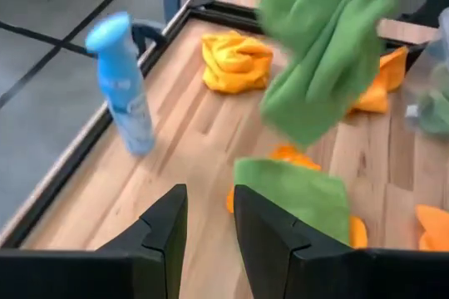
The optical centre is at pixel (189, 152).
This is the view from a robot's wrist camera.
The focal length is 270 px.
If the gripper's fingertips are the origin and the axes are the camera's (x right, y down, z forward), what are the white-and-blue bottle's coordinates in centimetres? (-10.1, -14.4, 19.3)
